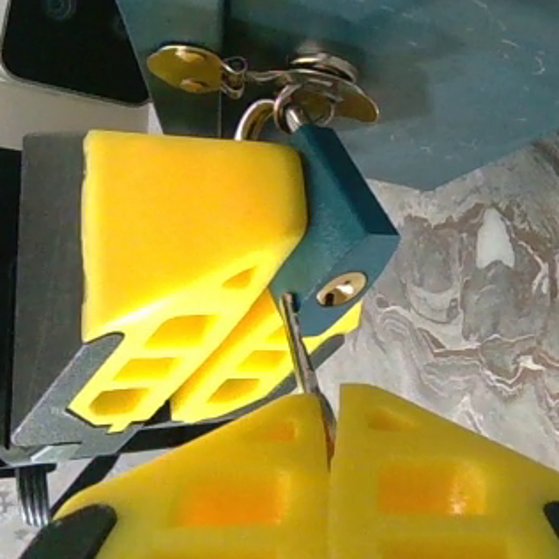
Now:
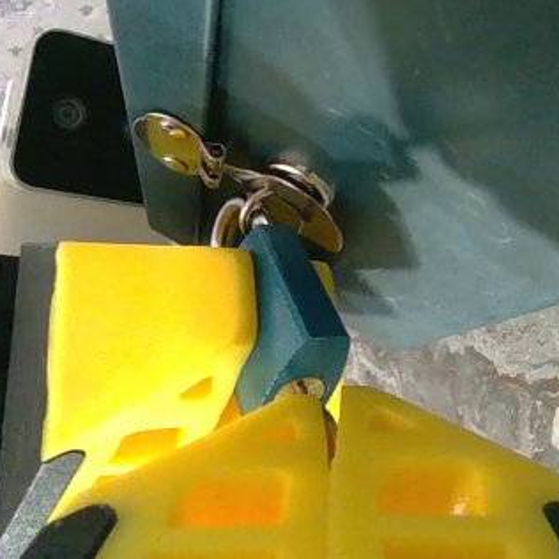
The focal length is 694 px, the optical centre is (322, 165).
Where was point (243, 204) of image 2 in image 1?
moved
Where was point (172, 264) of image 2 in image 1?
moved
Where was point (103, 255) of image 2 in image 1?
moved
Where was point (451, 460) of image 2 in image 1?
on the gripper
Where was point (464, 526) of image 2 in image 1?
on the gripper
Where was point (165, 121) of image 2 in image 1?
moved
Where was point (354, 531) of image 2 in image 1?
on the gripper
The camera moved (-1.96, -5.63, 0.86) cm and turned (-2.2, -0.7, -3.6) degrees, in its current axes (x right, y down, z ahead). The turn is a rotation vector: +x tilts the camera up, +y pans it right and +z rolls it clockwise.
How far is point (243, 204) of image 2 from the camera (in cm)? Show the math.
Match in image 1: it moved, so can't triangulate
Depth by eye ≈ 11.4 cm
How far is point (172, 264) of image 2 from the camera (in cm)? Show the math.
Match in image 1: it moved, so can't triangulate
Depth by eye ≈ 10.1 cm
